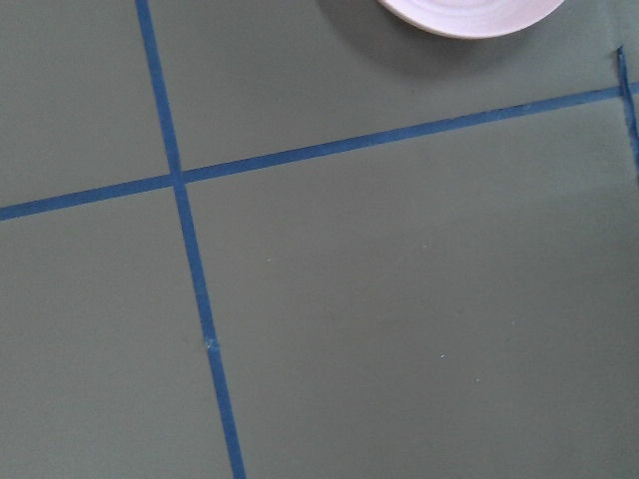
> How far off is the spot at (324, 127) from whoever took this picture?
38.8 centimeters
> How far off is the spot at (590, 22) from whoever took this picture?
41.5 centimeters
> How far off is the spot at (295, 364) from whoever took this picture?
38.5 centimeters
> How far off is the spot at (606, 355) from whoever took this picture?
41.7 centimeters
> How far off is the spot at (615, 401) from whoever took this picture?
41.8 centimeters
